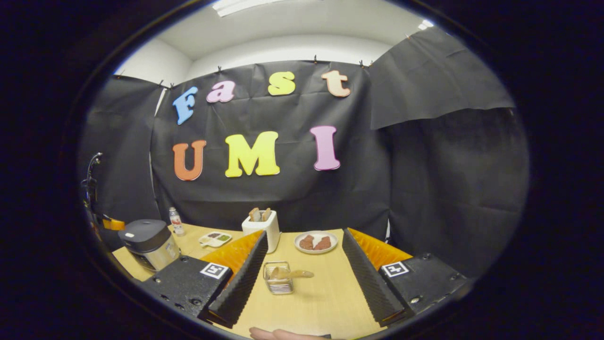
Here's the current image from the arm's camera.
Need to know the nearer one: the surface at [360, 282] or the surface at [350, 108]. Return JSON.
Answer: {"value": "surface at [360, 282]"}
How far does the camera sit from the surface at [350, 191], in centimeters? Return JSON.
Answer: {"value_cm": 90.1}
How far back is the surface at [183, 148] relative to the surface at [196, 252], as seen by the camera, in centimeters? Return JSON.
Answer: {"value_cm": 34.7}
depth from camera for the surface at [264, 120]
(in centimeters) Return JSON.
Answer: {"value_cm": 88.4}
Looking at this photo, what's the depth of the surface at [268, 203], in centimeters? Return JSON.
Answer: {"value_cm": 87.3}
